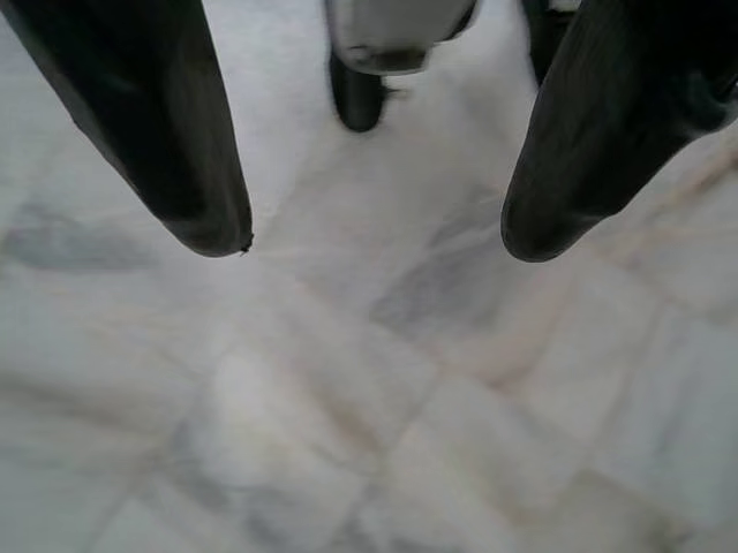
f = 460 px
The point at x=452, y=349 lies at a distance from the marble floor at x=382, y=403 of about 124mm.
The marble floor at x=382, y=403 has a depth from the camera of 636mm.
From the viewpoint of this photo, the point at x=452, y=349 is 638mm away.
Comparing the point at x=438, y=304 and the point at x=560, y=490, the smaller distance from the camera belongs to the point at x=438, y=304.
Between the point at x=638, y=457 and the point at x=411, y=433, the lens is nearest to the point at x=411, y=433.
The point at x=228, y=296 appears at a camera distance of 600mm.
